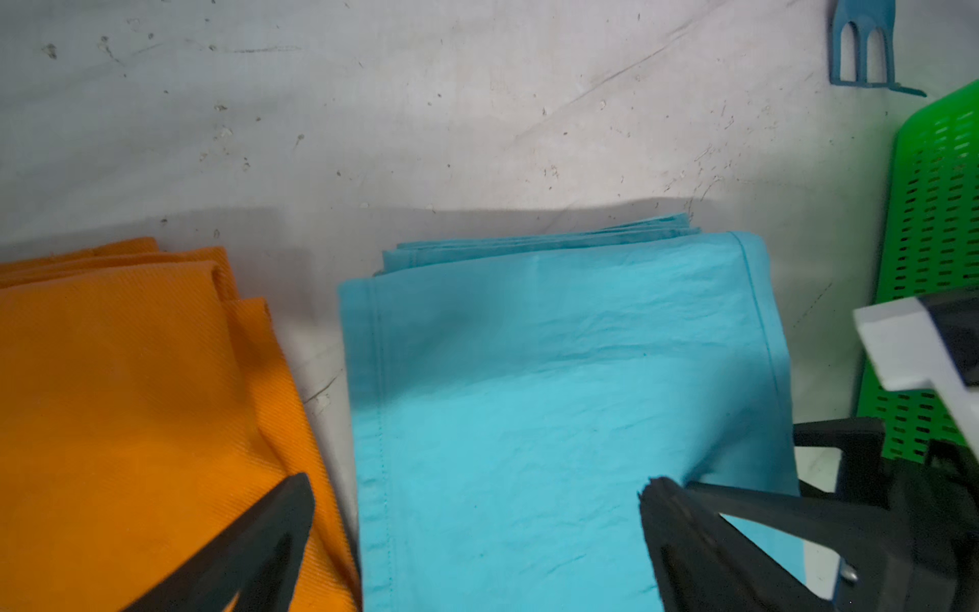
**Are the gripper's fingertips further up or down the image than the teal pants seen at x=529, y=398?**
Down.

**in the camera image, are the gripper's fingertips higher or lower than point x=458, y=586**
Higher.

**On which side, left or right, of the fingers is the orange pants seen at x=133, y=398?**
Left.

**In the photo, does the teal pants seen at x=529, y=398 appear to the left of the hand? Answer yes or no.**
No.

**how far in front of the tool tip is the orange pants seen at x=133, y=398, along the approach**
3.2 centimeters.

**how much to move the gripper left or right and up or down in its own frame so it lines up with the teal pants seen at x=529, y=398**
2.1 centimeters to the right, 2.6 centimeters down.

